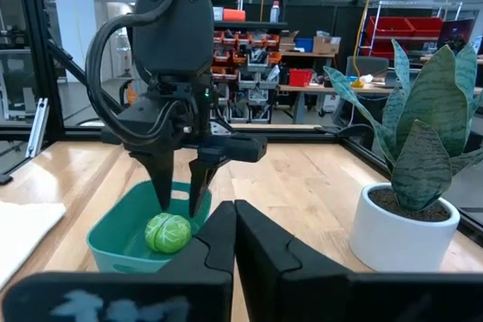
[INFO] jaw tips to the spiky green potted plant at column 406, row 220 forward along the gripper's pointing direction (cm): 15.7
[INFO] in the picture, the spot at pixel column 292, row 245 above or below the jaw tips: below
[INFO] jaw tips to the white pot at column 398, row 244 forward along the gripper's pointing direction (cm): 15.9
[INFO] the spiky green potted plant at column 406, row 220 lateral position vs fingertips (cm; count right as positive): 19.1
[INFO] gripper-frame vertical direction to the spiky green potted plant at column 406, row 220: down
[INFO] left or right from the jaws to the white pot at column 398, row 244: right
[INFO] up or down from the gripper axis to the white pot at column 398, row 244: down
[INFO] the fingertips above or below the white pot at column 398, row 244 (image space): above
